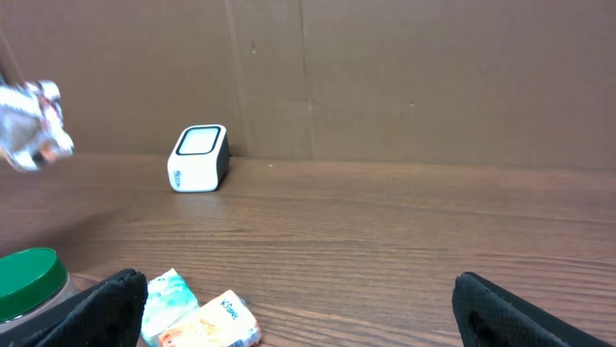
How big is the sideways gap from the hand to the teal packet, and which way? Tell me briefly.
Should be 0.126m left.
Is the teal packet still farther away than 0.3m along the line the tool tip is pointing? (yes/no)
no
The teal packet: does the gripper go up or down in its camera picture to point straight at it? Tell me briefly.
Down, toward the teal packet.
